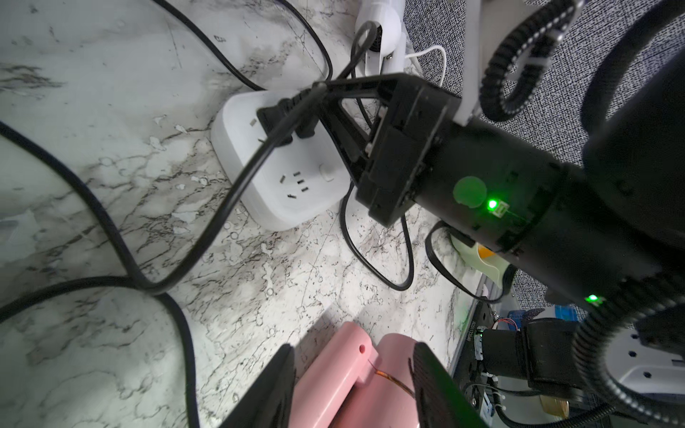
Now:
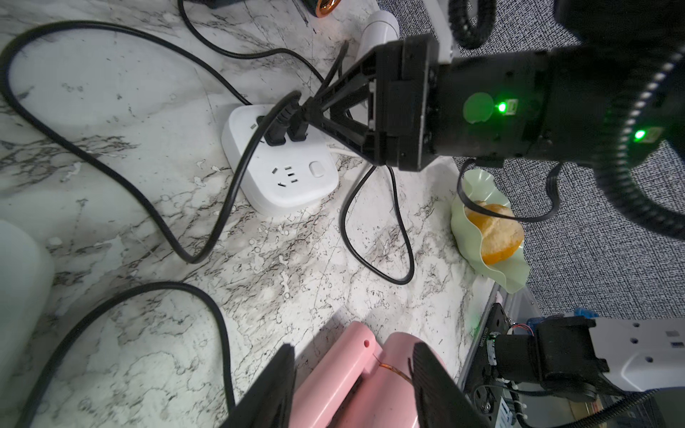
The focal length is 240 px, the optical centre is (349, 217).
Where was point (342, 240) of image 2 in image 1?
[337, 228]
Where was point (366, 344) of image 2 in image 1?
[361, 349]
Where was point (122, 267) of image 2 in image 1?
[35, 255]
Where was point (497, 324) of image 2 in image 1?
[483, 318]
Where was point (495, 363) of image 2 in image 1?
[481, 358]
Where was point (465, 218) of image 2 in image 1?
hidden
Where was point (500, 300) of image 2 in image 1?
[486, 293]
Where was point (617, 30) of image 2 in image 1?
moved
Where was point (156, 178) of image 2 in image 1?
[93, 133]
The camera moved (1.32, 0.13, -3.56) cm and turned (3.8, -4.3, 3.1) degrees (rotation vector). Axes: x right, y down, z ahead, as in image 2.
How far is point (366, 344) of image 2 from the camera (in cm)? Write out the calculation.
Same point in image 1: (361, 349)
Lens distortion: small, but non-square pixels can throw off triangulation
Depth by eye ≈ 21.5 cm
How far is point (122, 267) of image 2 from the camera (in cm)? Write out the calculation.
Same point in image 1: (35, 255)
Lens distortion: small
Without the rotation = (35, 255) rotated by (-3.8, 4.3, -3.1) degrees = (78, 283)
Parallax in x = 78 − 122 = -44 px
Pixels from centre = 78 − 349 = -271 px
Depth = (focal length × move right − pixels from centre × move ahead) ÷ parallax = (240 × 1.32 − (-271) × (-3.56)) ÷ (-44) = (316.8 − 964.76) ÷ (-44) = -647.96 ÷ (-44) = 14.7 cm
